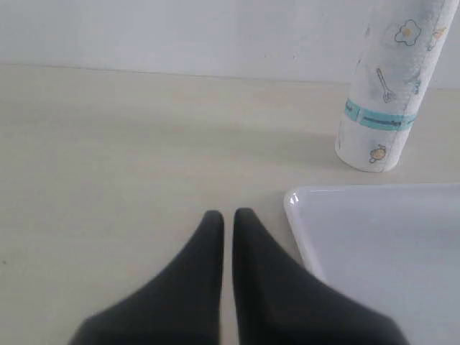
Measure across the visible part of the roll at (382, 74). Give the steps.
Actual size ≈ 8.1 cm
Opposite edges: (356, 65), (425, 91)
Apparent size = √((425 - 356)² + (91 - 65)²) = 74 px
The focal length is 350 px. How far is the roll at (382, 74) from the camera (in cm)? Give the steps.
Depth = focal length × actual size / apparent size = 350 × 8.1 / 74 = 38.3 cm
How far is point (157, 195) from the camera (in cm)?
37.6
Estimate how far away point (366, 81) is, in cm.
40.2
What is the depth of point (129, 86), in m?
0.601
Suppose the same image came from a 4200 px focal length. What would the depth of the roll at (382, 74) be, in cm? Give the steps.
Depth = focal length × actual size / apparent size = 4200 × 8.1 / 74 = 459.7 cm
